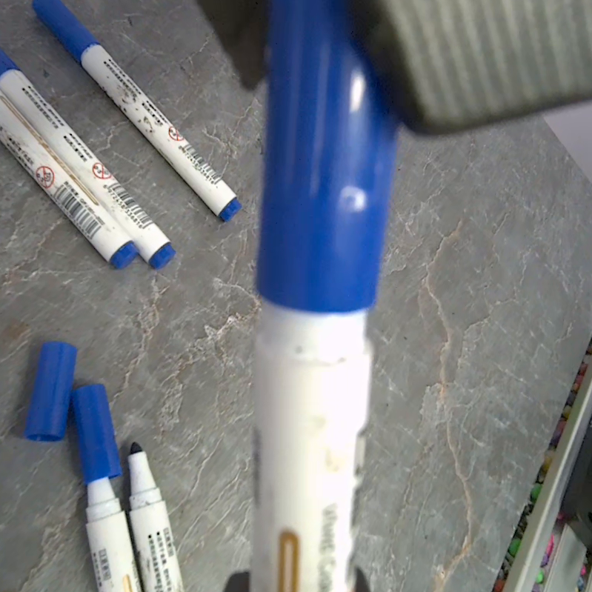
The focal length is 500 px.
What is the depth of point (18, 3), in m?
0.250
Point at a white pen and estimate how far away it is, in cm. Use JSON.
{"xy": [78, 41], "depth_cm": 24.7}
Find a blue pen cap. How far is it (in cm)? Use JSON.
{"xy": [330, 122], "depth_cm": 4.5}
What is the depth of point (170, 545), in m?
0.187
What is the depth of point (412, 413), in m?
0.286
